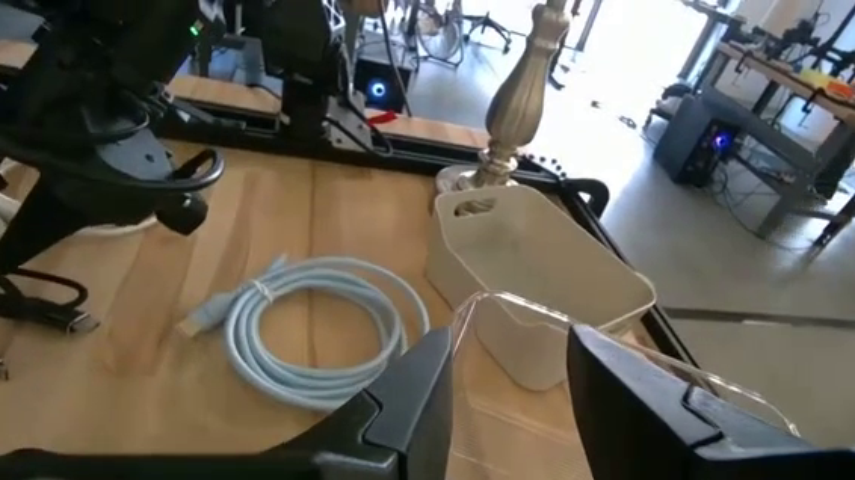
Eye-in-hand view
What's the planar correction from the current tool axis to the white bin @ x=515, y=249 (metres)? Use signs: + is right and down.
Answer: 0.033, 0.114
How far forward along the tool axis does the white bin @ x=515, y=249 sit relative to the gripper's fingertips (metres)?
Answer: 0.415
